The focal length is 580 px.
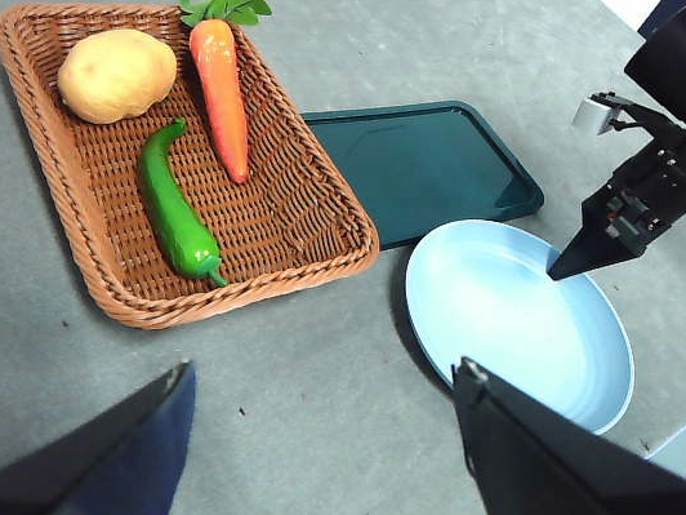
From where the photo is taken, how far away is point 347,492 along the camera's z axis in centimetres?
36.3

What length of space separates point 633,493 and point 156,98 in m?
0.457

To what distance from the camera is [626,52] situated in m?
0.948

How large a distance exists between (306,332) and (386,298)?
3.12 inches

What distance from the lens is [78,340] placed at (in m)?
0.362

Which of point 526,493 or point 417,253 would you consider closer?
point 526,493

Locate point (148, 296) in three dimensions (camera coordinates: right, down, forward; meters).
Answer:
(-0.127, 0.025, 0.382)

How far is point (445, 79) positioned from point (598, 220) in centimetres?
31.4

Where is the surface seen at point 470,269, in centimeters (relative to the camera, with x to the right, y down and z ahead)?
(11.2, 1.0, 52.0)

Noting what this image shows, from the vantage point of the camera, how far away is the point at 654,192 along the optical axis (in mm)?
426

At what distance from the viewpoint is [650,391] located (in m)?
0.509

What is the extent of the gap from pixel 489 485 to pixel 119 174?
392 mm

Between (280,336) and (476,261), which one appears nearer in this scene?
(280,336)

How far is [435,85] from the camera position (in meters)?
0.692

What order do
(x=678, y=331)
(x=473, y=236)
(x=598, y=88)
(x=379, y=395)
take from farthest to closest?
(x=598, y=88) → (x=678, y=331) → (x=473, y=236) → (x=379, y=395)

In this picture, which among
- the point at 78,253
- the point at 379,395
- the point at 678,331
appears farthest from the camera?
the point at 678,331

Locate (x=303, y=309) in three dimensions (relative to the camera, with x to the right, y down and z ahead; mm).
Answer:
(-29, 39, 435)

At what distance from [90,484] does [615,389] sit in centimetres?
45.3

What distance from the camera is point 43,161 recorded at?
35.8 cm

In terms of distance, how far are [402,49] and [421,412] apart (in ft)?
1.552

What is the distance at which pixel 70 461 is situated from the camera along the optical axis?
85 millimetres

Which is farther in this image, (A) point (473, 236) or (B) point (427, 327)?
(A) point (473, 236)

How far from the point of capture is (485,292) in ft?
1.670
